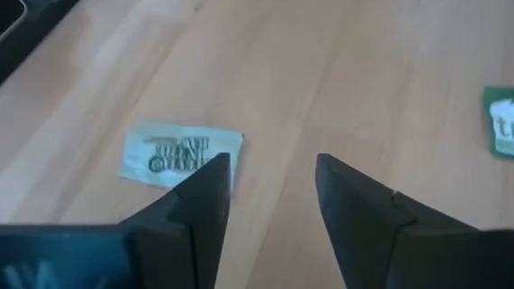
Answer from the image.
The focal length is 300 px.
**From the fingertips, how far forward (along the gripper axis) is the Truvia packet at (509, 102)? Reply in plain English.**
Roughly 5.0 cm ahead of the tips.

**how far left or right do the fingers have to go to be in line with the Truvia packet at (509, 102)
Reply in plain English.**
About 12.7 cm to the right.

